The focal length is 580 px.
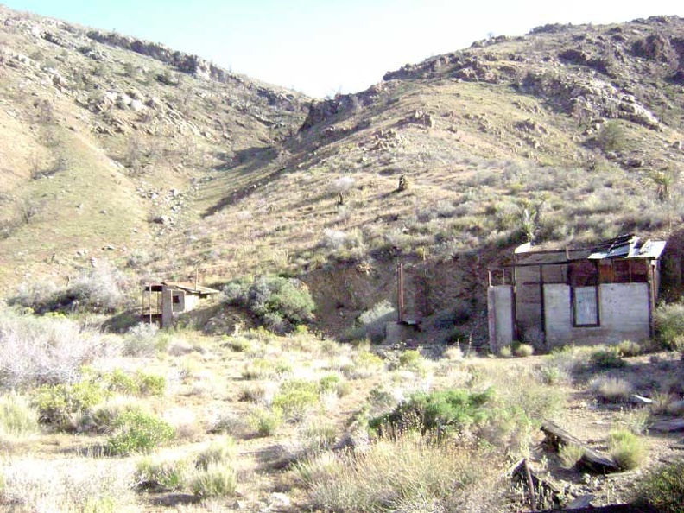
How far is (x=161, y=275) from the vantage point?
111ft

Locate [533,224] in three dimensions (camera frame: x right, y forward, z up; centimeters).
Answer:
(889, 2703, 146)

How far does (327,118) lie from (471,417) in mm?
64739

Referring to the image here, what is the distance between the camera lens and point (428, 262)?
1086 inches

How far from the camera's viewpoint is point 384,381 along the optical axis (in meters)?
13.4

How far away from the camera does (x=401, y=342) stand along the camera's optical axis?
22469mm

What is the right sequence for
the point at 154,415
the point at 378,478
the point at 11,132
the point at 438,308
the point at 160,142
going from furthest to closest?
the point at 160,142, the point at 11,132, the point at 438,308, the point at 154,415, the point at 378,478

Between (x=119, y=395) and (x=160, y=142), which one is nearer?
(x=119, y=395)

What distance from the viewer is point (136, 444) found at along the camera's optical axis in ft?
27.6

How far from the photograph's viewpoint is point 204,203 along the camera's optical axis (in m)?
51.6

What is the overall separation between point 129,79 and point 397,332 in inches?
2656

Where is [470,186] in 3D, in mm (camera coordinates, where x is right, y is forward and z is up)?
(8078, 36656, 4433)

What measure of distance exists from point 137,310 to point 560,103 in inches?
1916

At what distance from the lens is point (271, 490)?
6910mm

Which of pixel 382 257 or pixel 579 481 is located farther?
pixel 382 257

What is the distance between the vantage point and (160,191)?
176 feet

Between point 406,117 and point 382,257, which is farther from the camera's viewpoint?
point 406,117

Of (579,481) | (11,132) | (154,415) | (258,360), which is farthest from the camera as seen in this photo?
(11,132)

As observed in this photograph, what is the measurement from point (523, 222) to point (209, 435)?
20424 mm

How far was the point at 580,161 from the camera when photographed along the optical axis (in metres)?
47.0

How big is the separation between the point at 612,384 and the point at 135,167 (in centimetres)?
5193

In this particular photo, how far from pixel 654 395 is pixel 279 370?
28.0ft

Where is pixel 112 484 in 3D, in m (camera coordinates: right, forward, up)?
(-2.44, 6.19, -2.43)
